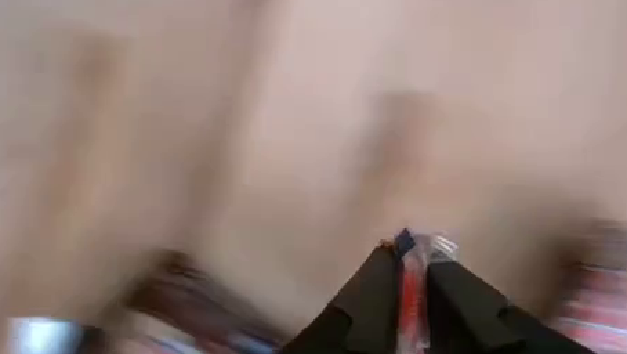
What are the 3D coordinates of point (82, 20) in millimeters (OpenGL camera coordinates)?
(-78, 53, -163)

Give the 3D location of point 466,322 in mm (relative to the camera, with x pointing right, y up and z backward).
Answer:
(23, -22, -65)

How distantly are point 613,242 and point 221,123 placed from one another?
14.8 cm

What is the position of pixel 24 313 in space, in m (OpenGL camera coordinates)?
(-0.098, -0.047, -0.164)

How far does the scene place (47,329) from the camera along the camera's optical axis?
16.2 cm

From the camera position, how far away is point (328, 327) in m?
0.067

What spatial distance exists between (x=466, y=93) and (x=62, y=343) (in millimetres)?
162

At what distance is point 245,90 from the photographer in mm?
160

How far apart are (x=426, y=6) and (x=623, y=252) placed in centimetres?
11.5

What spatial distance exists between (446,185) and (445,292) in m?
0.084

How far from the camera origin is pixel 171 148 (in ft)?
0.529

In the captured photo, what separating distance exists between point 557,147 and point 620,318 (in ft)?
0.225

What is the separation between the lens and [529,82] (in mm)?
153

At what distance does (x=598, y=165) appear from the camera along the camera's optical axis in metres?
0.151

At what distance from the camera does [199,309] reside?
159 millimetres

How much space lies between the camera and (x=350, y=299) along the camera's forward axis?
2.99 inches

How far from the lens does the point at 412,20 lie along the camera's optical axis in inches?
6.14

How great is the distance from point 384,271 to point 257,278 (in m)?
0.081
